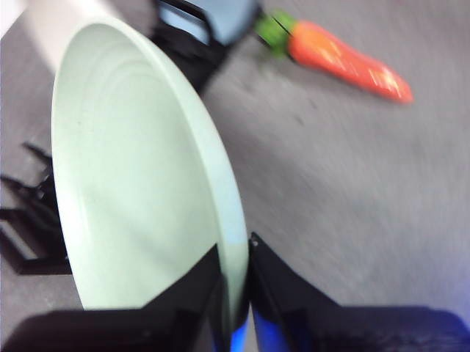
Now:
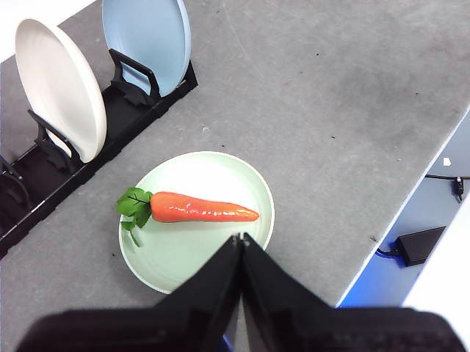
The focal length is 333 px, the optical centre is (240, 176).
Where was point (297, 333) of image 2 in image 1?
on the gripper
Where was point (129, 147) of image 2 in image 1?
hidden
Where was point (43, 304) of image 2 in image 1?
hidden
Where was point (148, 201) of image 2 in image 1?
hidden
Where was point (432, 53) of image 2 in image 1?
out of view
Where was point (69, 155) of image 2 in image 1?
hidden
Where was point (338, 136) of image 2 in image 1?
out of view
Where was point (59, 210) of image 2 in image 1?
hidden
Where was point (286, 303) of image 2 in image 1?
on the gripper
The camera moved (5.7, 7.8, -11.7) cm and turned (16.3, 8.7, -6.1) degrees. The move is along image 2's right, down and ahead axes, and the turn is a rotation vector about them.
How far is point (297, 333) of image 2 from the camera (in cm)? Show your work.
In image 1: it moves with the camera, so can't triangulate
Estimated depth ≈ 5.3 cm
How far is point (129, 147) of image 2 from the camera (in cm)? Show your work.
In image 1: hidden, so can't triangulate
Estimated depth ≈ 53.0 cm
